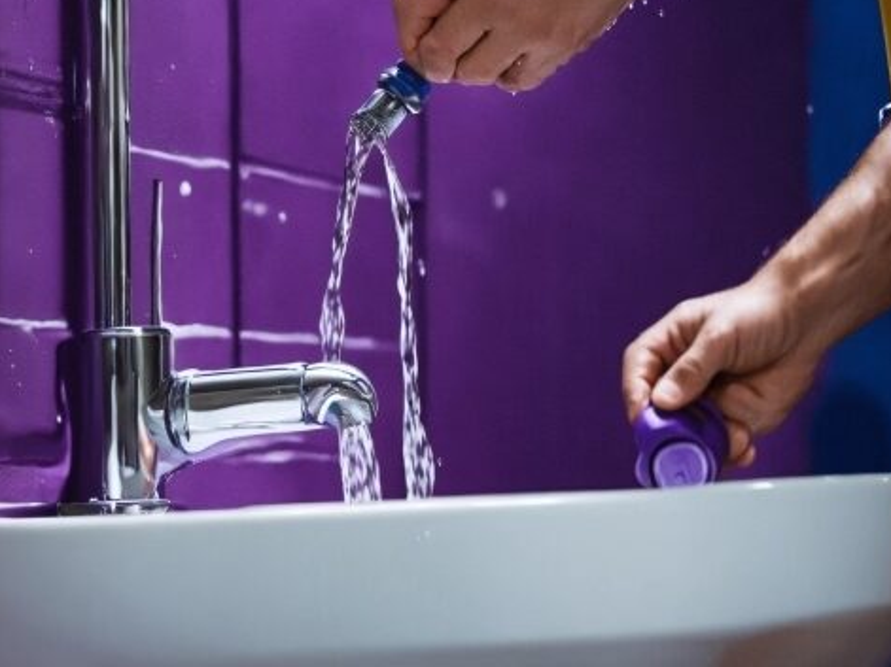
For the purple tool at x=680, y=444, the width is 0.05 metres.
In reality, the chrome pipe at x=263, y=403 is 0.03 metres wide.
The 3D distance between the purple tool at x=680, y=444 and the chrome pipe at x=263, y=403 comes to 0.22 metres.
